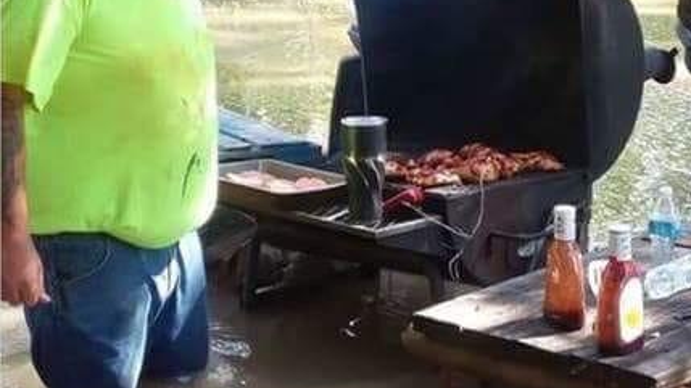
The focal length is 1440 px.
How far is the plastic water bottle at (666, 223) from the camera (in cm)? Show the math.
Edges: (664, 184), (664, 261)
True span ~ 26.6 cm
Span in the image = 261 - 184 = 77 px
Depth = focal length * true span / span in the image = 1440 * 26.6 / 77 = 497.5 cm
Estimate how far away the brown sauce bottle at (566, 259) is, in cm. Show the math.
Edges: (565, 204), (565, 330)
True span ~ 37.2 cm
Span in the image = 330 - 204 = 126 px
Depth = focal length * true span / span in the image = 1440 * 37.2 / 126 = 425.1 cm
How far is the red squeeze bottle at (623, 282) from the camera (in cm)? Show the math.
Edges: (620, 225), (619, 354)
True span ~ 36.1 cm
Span in the image = sqrt((620 - 619)**2 + (354 - 225)**2) = 129 px
Depth = focal length * true span / span in the image = 1440 * 36.1 / 129 = 403.0 cm
